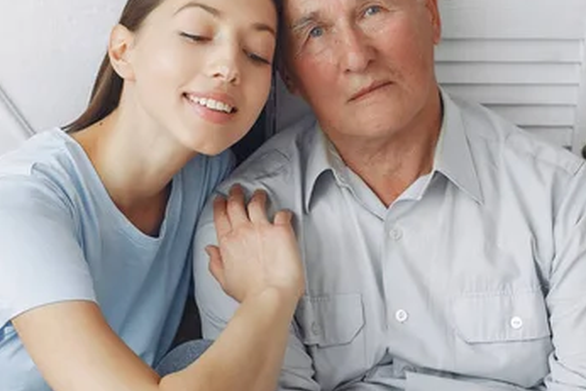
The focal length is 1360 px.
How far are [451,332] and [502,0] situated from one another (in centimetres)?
50

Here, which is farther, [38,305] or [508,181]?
[508,181]

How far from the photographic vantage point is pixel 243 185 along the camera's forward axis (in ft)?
6.45

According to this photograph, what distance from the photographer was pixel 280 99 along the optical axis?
6.91 ft

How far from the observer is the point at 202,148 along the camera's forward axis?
180cm

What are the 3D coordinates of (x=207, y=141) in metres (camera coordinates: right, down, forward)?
(-0.11, -0.07, 1.80)

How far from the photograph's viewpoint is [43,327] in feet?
5.33

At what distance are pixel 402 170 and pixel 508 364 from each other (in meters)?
0.32

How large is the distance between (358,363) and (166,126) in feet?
1.51

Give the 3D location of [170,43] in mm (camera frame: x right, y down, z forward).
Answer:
(-162, -201, 1791)

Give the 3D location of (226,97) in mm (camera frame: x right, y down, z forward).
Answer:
(-88, -130, 1789)

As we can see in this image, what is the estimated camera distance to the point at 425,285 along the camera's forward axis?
1941 millimetres

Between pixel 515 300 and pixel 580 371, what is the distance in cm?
14

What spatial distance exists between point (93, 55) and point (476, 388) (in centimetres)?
75

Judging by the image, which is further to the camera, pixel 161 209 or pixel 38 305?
pixel 161 209

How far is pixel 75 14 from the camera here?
201 cm

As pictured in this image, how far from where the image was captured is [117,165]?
1.85m

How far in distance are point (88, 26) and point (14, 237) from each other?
1.59ft

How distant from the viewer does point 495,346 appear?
1.94 metres

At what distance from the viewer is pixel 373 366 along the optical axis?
6.52 ft
